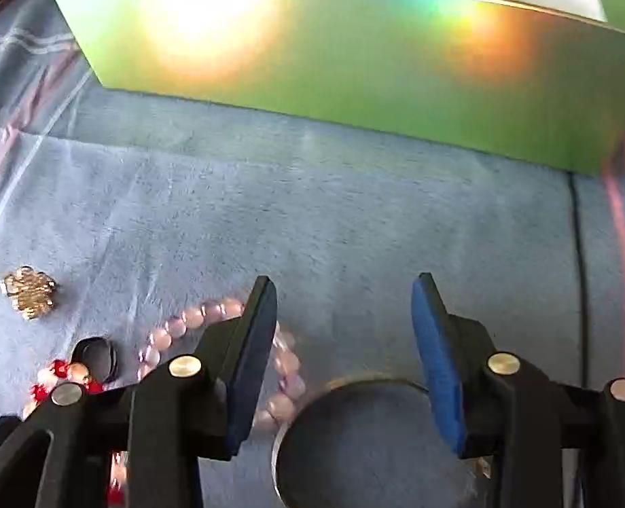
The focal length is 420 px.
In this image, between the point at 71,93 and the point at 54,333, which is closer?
the point at 54,333

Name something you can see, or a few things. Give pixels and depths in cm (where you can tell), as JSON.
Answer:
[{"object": "green box", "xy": [365, 66], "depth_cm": 14.1}, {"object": "silver bangle", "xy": [372, 465]}, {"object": "pink bead bracelet", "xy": [194, 318]}]

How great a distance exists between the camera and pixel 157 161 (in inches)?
7.37

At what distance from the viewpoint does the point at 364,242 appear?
6.03 inches

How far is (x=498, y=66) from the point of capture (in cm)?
11.8

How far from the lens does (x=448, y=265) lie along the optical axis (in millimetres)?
143

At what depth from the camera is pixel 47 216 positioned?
18.3 centimetres

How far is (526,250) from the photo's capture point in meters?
0.14

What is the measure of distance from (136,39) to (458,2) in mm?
149

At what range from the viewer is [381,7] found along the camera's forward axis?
0.377ft

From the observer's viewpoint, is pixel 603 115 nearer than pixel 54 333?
Yes

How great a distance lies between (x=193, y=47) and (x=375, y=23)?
0.281 feet

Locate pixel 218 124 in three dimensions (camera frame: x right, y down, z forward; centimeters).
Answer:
(-4.6, -6.1, 19.1)

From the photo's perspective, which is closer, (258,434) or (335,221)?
(258,434)

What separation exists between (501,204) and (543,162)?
28mm

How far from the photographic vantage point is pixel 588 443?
64 mm

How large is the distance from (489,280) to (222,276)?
0.10m

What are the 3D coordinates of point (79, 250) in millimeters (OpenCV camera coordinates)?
(-107, 2, 171)
